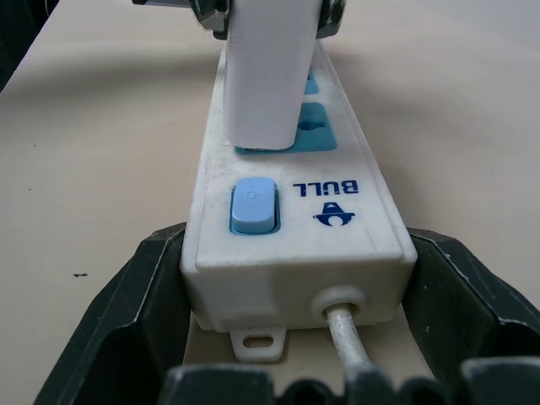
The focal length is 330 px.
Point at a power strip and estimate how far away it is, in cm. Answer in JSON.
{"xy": [338, 246], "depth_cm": 7.6}
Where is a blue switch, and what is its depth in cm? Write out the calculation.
Location: (254, 196)
Edge pixels: (232, 205), (275, 205)
Size in pixels = 275 − 232 = 43 px
Real size ≈ 1.1 cm
Depth = focal length × real size ÷ size in pixels = 330 × 1.1 ÷ 43 = 8.4 cm
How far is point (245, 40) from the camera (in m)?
0.081
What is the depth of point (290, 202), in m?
0.087
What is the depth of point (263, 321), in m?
0.087
